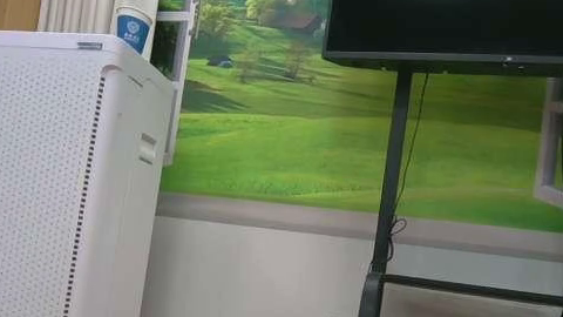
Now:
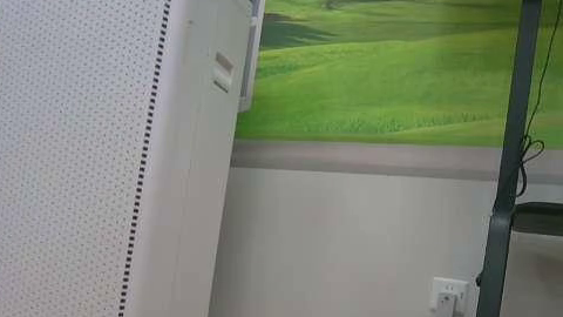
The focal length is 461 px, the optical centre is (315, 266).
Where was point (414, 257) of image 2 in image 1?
[312, 301]
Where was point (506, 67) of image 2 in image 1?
[384, 150]
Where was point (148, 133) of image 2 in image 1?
[82, 210]
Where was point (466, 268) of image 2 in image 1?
[350, 310]
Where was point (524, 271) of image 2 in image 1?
[397, 314]
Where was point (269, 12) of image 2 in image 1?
[189, 79]
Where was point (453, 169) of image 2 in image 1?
[343, 229]
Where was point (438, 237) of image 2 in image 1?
[330, 285]
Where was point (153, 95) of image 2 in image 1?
[86, 178]
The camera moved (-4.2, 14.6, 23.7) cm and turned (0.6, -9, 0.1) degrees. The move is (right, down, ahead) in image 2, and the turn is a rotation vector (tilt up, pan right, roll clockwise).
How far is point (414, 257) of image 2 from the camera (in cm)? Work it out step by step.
Match in image 1: (312, 301)
Lens distortion: small
With the camera's turn undone = (312, 301) rotated by (-0.6, 9, -0.1) degrees = (385, 306)
Parallax in y = 306 - 257 = 49 px
Pixels from centre = 306 - 266 = 40 px
Depth = (focal length * move down - pixels from centre * move ahead) / parallax = (461 * 14.6 - 40 * 23.7) / 49 = (6730.6 - 948) / 49 = 5782.6 / 49 = 118.0 cm
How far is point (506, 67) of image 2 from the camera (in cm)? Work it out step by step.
Match in image 1: (384, 150)
Lens distortion: small
With the camera's turn undone = (384, 150) rotated by (-0.6, 9, -0.1) degrees = (460, 151)
Parallax in y = 151 - 67 = 84 px
Pixels from centre = 151 - 266 = -115 px
Depth = (focal length * move down - pixels from centre * move ahead) / parallax = (461 * 14.6 - (-115) * 23.7) / 84 = (6730.6 - (-2725.5)) / 84 = 9456.1 / 84 = 112.6 cm
